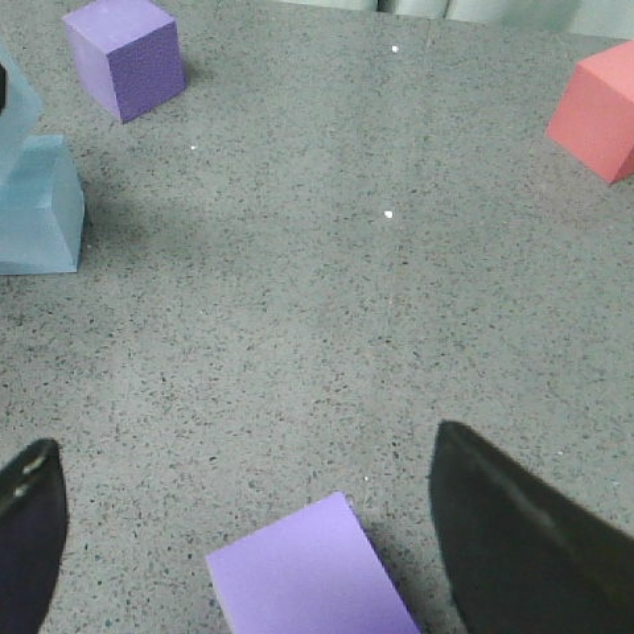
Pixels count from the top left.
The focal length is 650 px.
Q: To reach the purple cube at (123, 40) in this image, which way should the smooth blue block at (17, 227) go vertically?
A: up
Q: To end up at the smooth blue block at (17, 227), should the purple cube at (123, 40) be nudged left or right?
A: left
